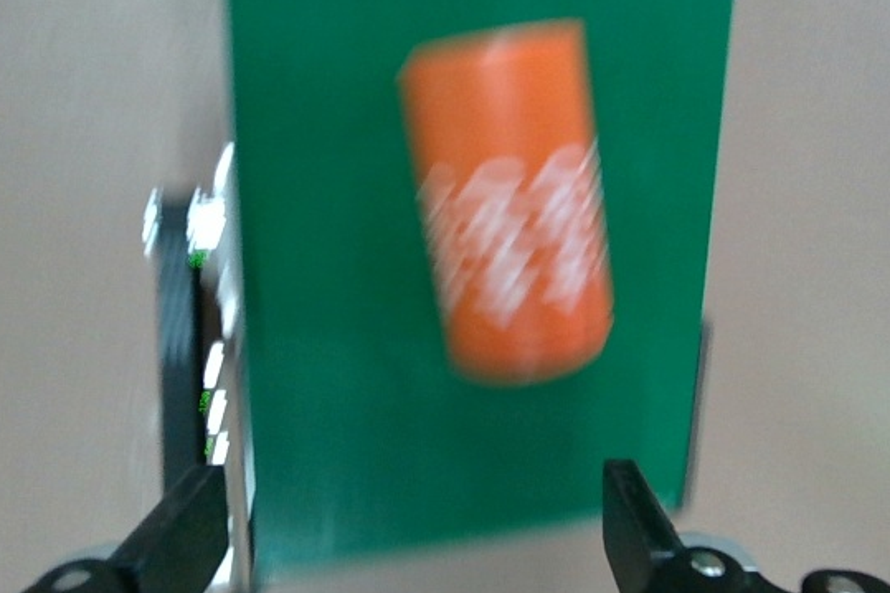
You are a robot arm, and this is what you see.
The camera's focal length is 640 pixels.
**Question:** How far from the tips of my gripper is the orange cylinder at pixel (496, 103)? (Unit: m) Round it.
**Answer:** 0.10

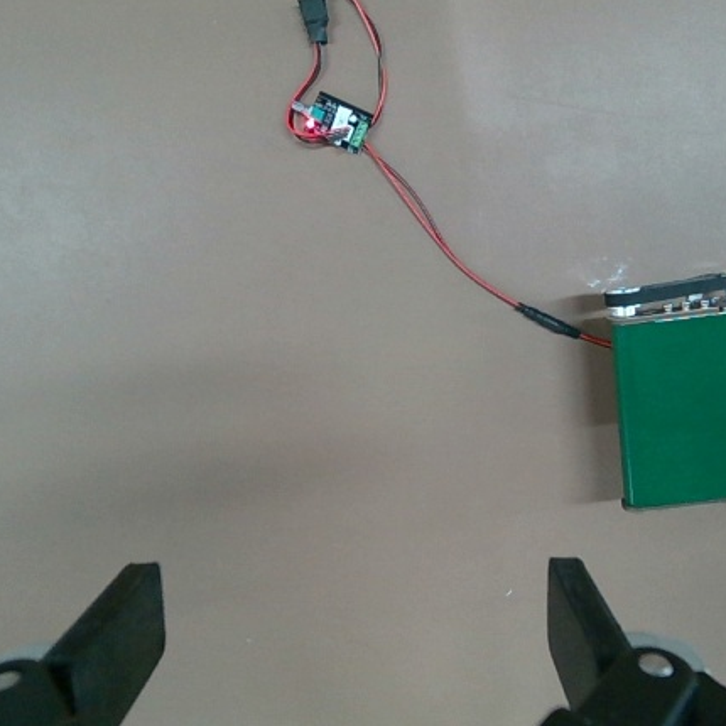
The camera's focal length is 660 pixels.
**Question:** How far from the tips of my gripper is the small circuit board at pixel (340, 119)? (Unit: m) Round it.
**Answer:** 0.44

